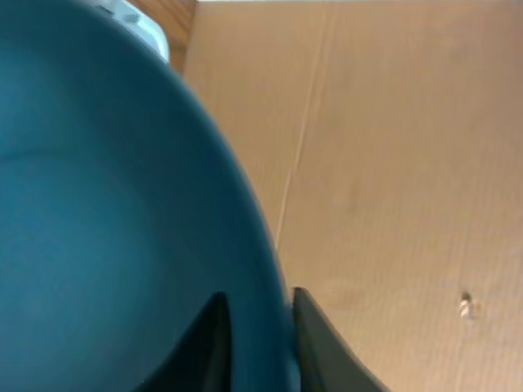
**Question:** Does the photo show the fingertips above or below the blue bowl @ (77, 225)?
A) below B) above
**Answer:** A

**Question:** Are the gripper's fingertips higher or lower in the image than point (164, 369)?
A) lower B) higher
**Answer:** B

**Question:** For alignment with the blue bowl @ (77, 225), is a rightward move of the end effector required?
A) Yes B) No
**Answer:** B

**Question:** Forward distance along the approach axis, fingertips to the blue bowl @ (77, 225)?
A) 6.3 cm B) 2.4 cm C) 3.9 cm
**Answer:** C

